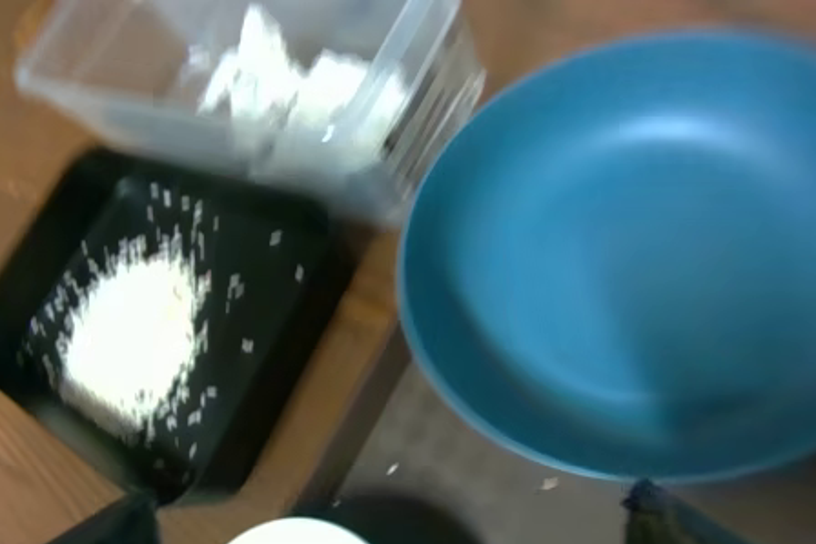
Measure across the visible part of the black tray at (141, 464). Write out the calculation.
Actual size ≈ 19.2 cm
Opposite edges: (79, 454), (222, 179)
Size in the image = √((222 − 79)² + (454 − 179)²) = 310 px
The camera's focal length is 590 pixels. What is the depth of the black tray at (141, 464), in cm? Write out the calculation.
Distance = focal length × actual size ÷ size in the image = 590 × 19.2 ÷ 310 = 36.5 cm
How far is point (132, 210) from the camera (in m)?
0.459
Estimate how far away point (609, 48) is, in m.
0.271
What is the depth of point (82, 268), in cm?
45.7
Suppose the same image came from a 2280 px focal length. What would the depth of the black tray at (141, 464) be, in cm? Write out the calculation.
Distance = focal length × actual size ÷ size in the image = 2280 × 19.2 ÷ 310 = 141.2 cm
